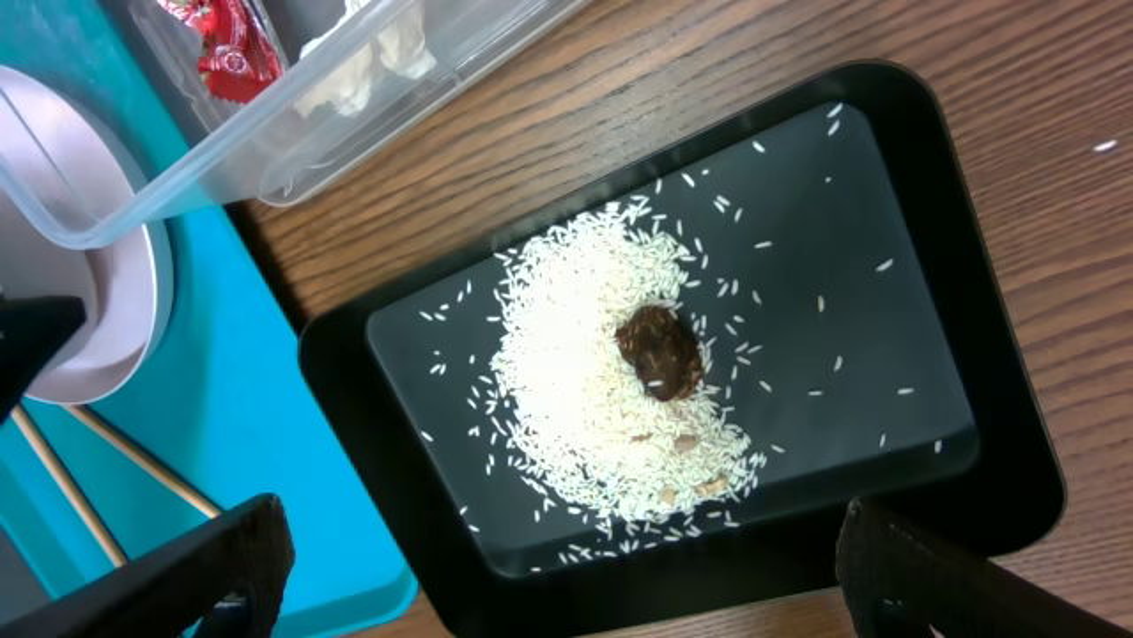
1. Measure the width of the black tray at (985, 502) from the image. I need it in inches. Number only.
10.7
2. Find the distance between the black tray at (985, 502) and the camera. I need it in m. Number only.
0.231
